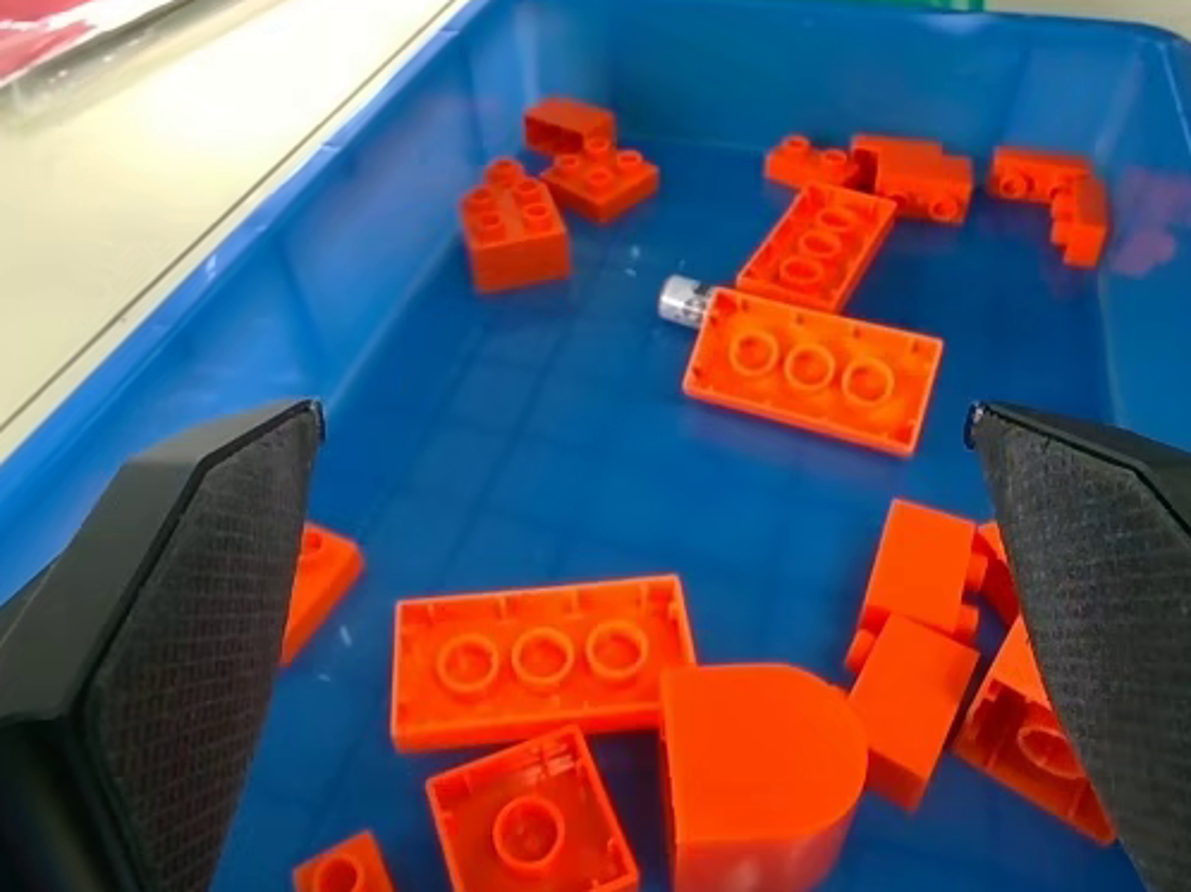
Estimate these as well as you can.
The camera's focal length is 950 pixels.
<question>Give me a length estimate for the orange brick at (811, 369).</question>
<answer>59 mm.</answer>
<question>Could you estimate how far the orange brick at (811, 369) is from the camera?</question>
<answer>240 mm.</answer>
